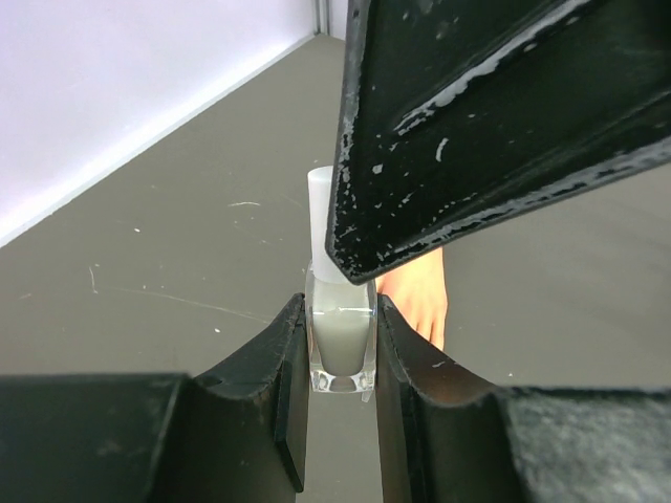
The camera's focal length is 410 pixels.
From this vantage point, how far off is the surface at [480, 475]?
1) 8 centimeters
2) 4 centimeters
2
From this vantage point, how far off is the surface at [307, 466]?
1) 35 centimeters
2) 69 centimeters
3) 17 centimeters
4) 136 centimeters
1
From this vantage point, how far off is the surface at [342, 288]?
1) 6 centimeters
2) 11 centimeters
2
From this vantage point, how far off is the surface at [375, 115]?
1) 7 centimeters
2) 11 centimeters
1
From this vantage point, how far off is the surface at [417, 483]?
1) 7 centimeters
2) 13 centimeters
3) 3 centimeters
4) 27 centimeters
1
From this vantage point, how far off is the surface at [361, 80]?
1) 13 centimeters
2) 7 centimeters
2
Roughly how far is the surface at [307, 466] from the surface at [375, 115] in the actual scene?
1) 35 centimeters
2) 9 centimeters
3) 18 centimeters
1
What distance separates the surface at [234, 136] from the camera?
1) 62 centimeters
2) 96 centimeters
1
